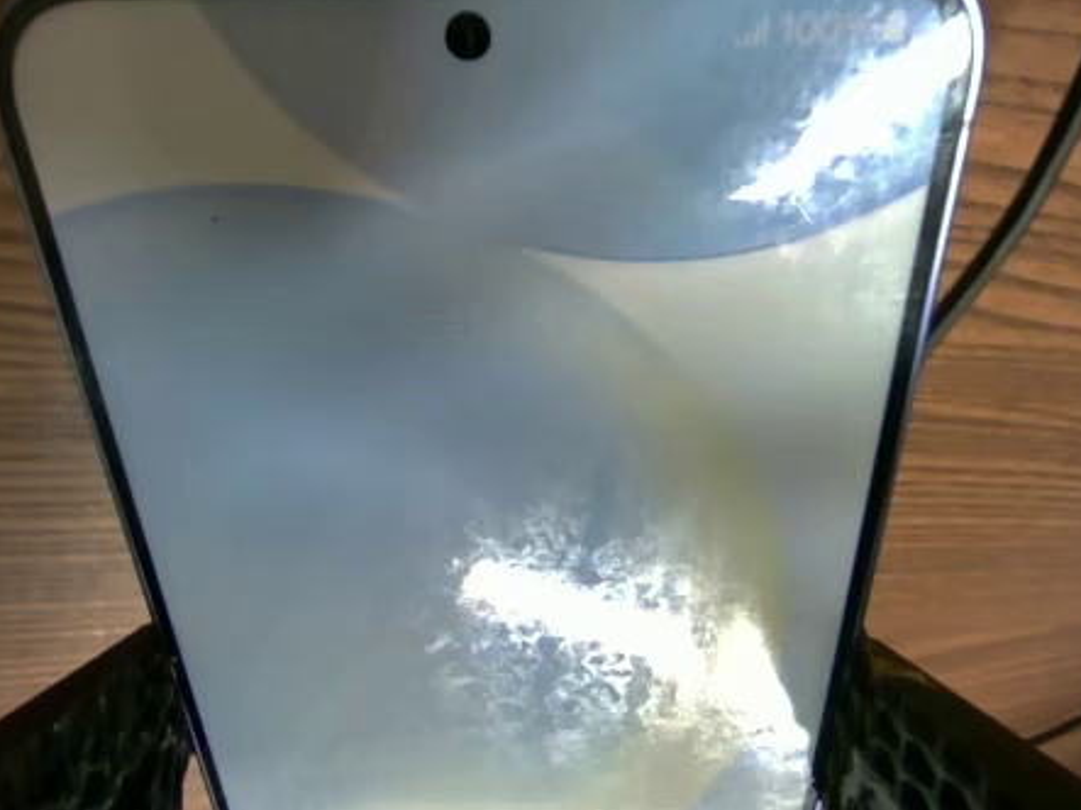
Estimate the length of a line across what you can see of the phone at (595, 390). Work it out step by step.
Physical size ≈ 7.5 cm
Edge pixels: (85, 394), (908, 389)
Apparent size = √((908 - 85)² + (394 - 389)²) = 823 px
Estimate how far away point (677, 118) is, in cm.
6.2
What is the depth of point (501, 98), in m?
0.061
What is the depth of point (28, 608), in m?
0.168
